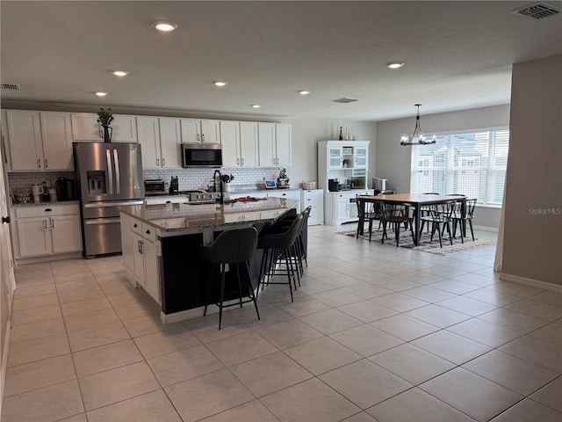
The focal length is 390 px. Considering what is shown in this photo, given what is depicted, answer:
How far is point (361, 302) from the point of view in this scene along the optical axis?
12.7 ft

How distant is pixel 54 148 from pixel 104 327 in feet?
12.2

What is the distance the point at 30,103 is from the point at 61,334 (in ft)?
14.1

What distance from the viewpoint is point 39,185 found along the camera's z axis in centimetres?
607

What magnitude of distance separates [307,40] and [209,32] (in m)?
0.83

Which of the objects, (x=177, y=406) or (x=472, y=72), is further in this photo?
(x=472, y=72)

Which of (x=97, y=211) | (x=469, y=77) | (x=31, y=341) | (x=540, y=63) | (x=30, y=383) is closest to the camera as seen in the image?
(x=30, y=383)

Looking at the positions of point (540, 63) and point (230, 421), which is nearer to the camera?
point (230, 421)

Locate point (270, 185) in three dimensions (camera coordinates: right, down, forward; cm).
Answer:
(-22, -56, 838)

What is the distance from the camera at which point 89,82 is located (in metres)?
4.67

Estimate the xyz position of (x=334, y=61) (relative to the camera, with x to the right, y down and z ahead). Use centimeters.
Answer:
(55, -153, 396)

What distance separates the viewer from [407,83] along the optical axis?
5102 mm

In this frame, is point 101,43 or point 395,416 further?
point 101,43

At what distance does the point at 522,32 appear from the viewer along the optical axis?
3184 mm

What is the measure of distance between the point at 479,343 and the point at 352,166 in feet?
21.8

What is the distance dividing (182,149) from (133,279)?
123 inches

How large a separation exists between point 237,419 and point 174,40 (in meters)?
2.86

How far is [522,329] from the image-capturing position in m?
3.23

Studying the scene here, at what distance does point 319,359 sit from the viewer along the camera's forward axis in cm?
278

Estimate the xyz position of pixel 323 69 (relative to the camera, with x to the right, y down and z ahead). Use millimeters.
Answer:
(468, -1558, 4234)

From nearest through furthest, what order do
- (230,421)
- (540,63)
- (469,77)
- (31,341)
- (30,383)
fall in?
(230,421), (30,383), (31,341), (540,63), (469,77)

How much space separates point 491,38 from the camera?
3322 millimetres

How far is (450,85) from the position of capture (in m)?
5.36
